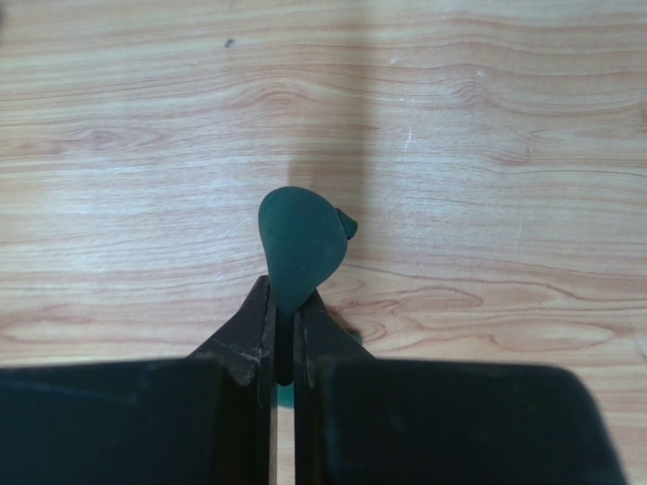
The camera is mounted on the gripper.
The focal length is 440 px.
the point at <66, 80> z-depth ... 14 cm
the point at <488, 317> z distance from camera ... 17 cm
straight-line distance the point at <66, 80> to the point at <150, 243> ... 6 cm
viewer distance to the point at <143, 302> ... 18 cm
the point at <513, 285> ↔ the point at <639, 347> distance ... 6 cm
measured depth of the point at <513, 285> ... 17 cm
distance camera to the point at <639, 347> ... 17 cm
